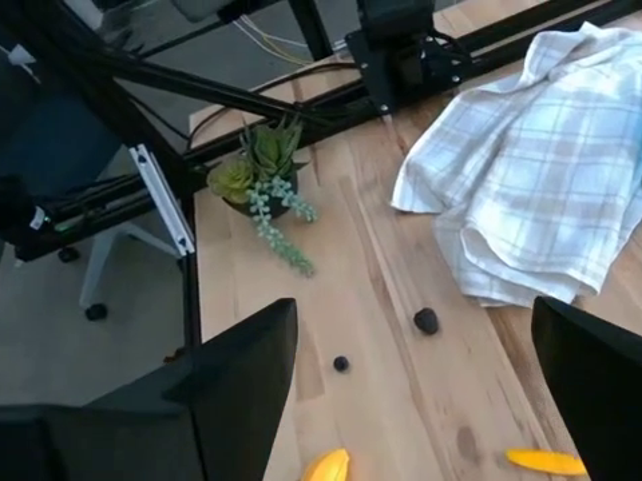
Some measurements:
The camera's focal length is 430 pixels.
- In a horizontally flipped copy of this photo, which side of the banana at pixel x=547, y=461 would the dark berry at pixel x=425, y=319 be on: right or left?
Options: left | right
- right
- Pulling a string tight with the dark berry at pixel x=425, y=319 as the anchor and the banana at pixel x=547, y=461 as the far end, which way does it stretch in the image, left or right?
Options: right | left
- right
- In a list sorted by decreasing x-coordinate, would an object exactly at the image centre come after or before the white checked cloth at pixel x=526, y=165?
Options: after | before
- after
